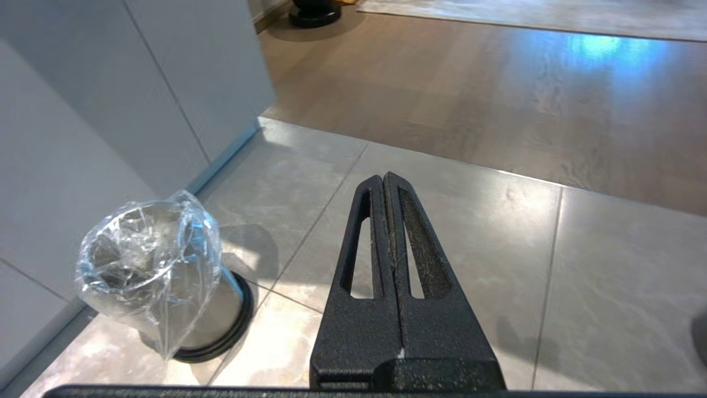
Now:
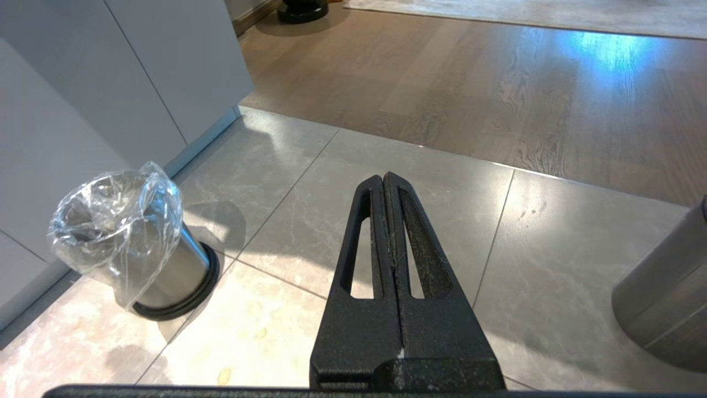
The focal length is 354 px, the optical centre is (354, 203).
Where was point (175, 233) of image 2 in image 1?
[215, 272]
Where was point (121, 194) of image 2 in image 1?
[153, 228]
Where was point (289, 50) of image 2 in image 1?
[305, 56]
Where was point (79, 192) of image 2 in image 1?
[106, 227]
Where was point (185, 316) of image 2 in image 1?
[220, 357]
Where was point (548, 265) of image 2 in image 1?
[613, 294]
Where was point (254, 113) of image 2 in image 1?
[274, 124]
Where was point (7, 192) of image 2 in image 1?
[23, 227]
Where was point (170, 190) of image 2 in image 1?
[207, 223]
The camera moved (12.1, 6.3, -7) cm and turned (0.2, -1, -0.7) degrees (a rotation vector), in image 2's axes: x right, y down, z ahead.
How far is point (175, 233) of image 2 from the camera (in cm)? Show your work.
Match in image 1: (215, 272)
Lens distortion: small
Corrected for the turn = (215, 272) rotated by (-0.2, 1, 0.7) degrees = (221, 271)
Parallax in x = 221 - 175 = 46 px
Pixels from centre = 221 - 354 = -133 px
Depth = (focal length * move right - pixels from centre * move ahead) / parallax = (354 * 12.1 - (-133) * (-7)) / 46 = (4283.4 - 931) / 46 = 3352.4 / 46 = 72.9 cm
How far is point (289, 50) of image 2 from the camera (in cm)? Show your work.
Match in image 1: (305, 56)
Lens distortion: small
Corrected for the turn = (305, 56) rotated by (-0.2, 1, 0.7) degrees = (313, 57)
Parallax in x = 313 - 289 = 24 px
Pixels from centre = 313 - 354 = -41 px
Depth = (focal length * move right - pixels from centre * move ahead) / parallax = (354 * 12.1 - (-41) * (-7)) / 24 = (4283.4 - 287) / 24 = 3996.4 / 24 = 166.5 cm
